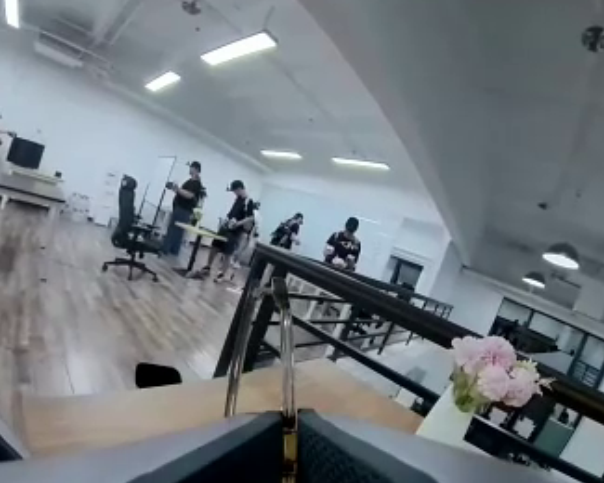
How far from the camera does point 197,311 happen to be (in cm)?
284.4

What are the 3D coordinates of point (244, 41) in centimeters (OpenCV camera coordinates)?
(-56.6, -205.7, 257.3)

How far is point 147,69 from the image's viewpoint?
4.524 metres

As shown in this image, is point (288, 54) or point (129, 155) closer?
point (288, 54)

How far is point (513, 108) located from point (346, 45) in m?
2.428

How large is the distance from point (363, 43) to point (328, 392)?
1575mm

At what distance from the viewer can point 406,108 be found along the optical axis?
68.56 inches

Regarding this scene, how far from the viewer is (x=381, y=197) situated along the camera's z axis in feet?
16.991

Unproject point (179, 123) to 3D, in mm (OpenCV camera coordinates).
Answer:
(-2523, -2508, 5434)

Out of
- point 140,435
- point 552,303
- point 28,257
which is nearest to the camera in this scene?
point 140,435

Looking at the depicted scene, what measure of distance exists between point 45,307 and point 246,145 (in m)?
5.022

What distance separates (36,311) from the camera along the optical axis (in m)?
1.506

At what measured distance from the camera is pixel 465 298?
5578 mm

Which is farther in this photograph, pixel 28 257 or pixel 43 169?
pixel 43 169

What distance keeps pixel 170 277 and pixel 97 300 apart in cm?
148.0

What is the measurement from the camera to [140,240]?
3085 mm

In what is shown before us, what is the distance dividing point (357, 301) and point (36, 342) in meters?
1.863

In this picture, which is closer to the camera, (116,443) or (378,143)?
(116,443)

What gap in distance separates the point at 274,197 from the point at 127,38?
12.919ft

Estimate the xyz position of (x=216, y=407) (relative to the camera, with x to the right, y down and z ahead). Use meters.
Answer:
(-0.148, 0.287, 0.425)

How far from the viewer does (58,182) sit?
3.943 m

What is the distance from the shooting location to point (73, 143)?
4.145 meters

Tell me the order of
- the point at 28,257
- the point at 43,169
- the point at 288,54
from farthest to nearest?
1. the point at 43,169
2. the point at 288,54
3. the point at 28,257
